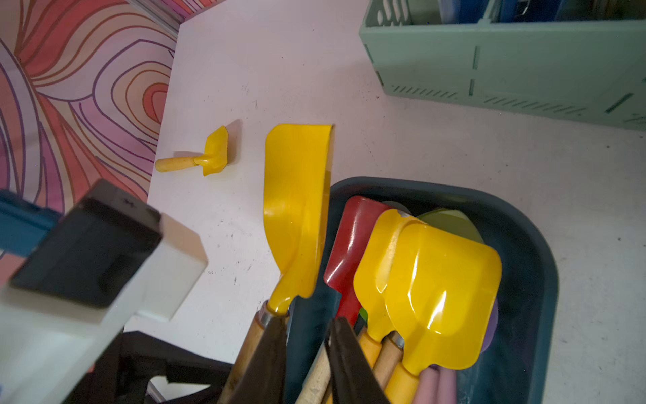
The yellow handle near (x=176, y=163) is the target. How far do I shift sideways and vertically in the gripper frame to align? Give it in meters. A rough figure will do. 0.26 m to the left and 0.04 m down.
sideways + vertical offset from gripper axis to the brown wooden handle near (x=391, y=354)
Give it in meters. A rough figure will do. 0.06 m to the right and 0.10 m down.
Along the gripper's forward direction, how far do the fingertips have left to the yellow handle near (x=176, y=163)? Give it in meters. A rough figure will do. 0.35 m.
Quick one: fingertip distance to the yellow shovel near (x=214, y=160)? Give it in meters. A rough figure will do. 0.35 m.
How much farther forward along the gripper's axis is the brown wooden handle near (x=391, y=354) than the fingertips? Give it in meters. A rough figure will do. 0.05 m.
